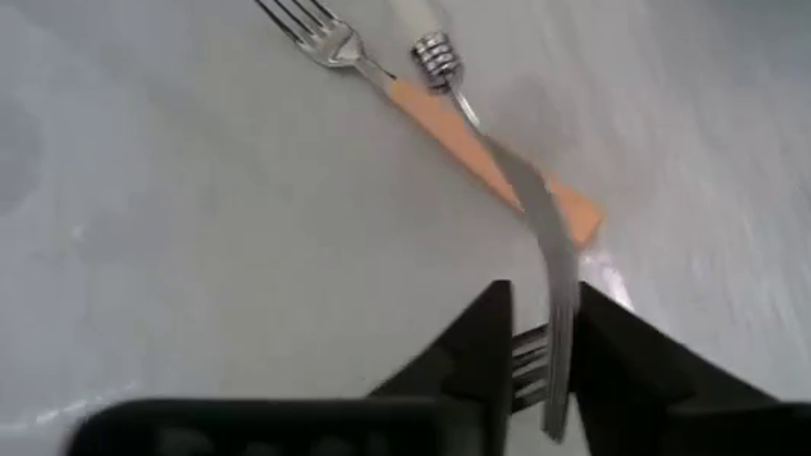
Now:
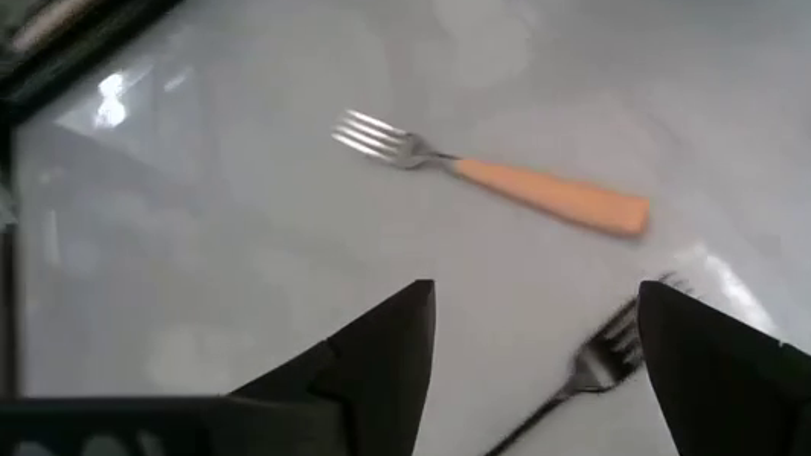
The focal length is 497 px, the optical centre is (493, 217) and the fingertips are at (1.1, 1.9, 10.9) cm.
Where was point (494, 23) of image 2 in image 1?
out of view
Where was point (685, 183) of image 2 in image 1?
[652, 205]
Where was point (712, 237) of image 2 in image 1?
[659, 277]
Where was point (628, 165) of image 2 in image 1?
[595, 160]
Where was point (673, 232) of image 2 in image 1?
[619, 256]
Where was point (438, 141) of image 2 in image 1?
[373, 44]
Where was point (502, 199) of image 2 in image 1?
[432, 144]
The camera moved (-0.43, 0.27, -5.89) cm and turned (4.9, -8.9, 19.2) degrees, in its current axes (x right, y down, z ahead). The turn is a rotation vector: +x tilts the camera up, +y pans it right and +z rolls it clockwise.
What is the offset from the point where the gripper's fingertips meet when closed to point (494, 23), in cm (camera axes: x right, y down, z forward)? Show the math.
Same point in image 1: out of view, so can't triangulate
Depth by eye ≈ 32.8 cm
Right of the camera = (x − centre x) × depth / focal length = (494 − 493) × 32.8 / 497 = 0.1 cm
Down from the camera = (y − centre y) × depth / focal length = (23 − 217) × 32.8 / 497 = -12.8 cm
From the fingertips = (right, down, depth) − fingertips = (0.1, -12.8, 32.8) − (1.1, 1.9, 10.9) = (-1.0, -14.7, 21.9) cm
Would the fingertips close on that exact spot? no
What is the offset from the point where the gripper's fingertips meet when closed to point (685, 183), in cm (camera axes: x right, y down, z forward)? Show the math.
Same point in image 1: (652, 205)
Lens distortion: small
Corrected for the turn = (652, 205) rotated by (-4.9, 8.9, -19.2) degrees = (734, 179)
Parallax in x = 734 − 685 = 49 px
Pixels from centre = 734 − 493 = 241 px
Depth = (focal length × move right − pixels from centre × move ahead) / parallax = (497 × (-0.43) − 241 × (-5.89)) / 49 = (-213.71 − (-1419.49)) / 49 = 1205.78 / 49 = 24.6 cm
Right of the camera = (x − centre x) × depth / focal length = (685 − 493) × 24.6 / 497 = 9.5 cm
Down from the camera = (y − centre y) × depth / focal length = (183 − 217) × 24.6 / 497 = -1.7 cm
From the fingertips = (right, down, depth) − fingertips = (9.5, -1.7, 24.6) − (1.1, 1.9, 10.9) = (8.4, -3.6, 13.7) cm
Would the fingertips close on that exact spot? no
